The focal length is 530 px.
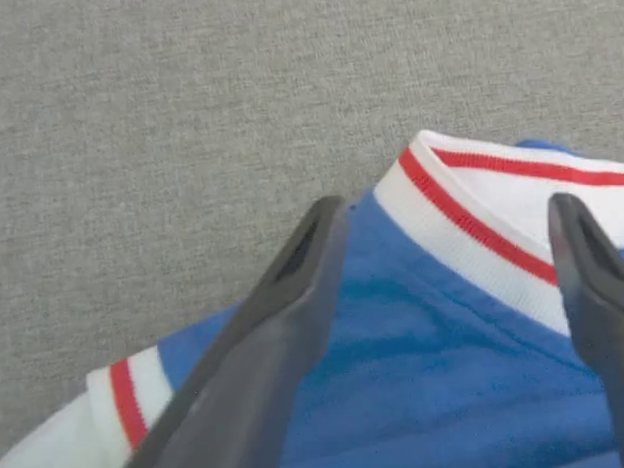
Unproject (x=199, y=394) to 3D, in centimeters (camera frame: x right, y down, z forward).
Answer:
(-1.4, 2.0, 7.4)

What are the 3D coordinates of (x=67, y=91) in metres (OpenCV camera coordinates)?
(-0.078, -0.047, 0.185)

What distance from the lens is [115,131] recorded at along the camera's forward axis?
0.179 meters

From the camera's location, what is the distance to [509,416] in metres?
0.130

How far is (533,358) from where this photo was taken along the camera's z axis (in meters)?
0.137

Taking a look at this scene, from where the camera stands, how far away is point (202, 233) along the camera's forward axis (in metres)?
0.169

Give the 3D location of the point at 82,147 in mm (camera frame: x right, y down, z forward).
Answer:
(-71, -28, 180)

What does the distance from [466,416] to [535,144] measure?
85 millimetres

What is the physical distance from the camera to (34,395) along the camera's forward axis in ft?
0.553

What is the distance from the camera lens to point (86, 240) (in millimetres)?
174

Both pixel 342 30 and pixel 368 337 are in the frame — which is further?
pixel 342 30

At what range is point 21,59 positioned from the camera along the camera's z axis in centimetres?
19.0

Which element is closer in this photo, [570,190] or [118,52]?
[570,190]

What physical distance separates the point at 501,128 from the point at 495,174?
24 millimetres

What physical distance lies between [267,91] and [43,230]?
0.079 meters

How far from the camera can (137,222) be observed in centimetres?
17.2

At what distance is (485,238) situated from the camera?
0.138 meters

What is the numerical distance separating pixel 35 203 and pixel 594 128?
179 mm

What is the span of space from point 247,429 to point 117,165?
0.416 feet

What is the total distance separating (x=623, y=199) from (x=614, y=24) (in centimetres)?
6.9
